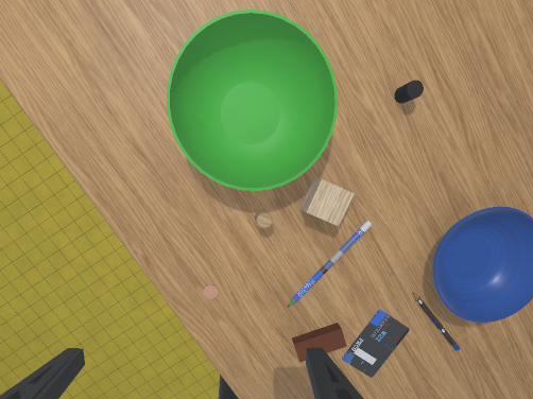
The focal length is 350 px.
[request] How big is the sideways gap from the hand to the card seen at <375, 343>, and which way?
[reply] right by 19.0 cm
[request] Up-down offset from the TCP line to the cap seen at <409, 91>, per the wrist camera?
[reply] up by 14.2 cm
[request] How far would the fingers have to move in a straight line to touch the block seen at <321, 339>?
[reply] 33.1 cm
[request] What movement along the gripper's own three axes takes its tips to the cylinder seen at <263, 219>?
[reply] right by 3.7 cm, up by 0.5 cm, forward by 26.3 cm
